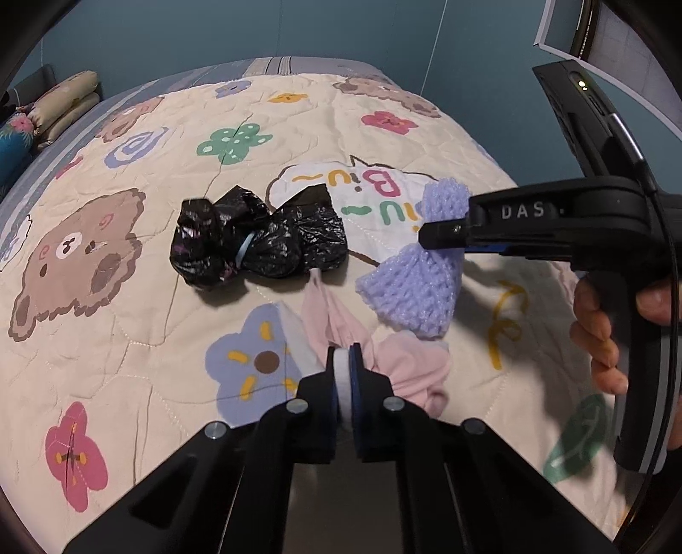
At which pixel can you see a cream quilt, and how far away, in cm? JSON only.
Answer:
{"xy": [128, 340], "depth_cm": 13.8}

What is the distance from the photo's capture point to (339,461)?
4.60 inches

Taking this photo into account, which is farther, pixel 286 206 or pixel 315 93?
pixel 315 93

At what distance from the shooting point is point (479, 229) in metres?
0.100

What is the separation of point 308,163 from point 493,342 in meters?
0.242

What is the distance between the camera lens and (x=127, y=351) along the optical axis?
134 millimetres

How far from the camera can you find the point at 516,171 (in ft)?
2.207

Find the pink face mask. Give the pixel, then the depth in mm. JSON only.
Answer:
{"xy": [408, 365], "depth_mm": 136}

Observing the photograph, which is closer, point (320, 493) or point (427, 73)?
point (320, 493)

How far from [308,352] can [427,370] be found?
0.070 m

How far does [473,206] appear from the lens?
9.9 centimetres

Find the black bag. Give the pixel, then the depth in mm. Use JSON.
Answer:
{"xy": [255, 242], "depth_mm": 164}

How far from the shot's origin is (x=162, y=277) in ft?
0.553

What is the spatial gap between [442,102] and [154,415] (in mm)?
1543

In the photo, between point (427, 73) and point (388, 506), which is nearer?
point (388, 506)

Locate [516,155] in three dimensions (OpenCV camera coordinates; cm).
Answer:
(59.9, -45.6, 65.5)

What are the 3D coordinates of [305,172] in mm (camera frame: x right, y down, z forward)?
(-35, -117, 243)

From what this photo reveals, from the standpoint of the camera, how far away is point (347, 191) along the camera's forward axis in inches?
9.06

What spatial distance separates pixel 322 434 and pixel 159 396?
0.397ft

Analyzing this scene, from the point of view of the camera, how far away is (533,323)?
17.0cm
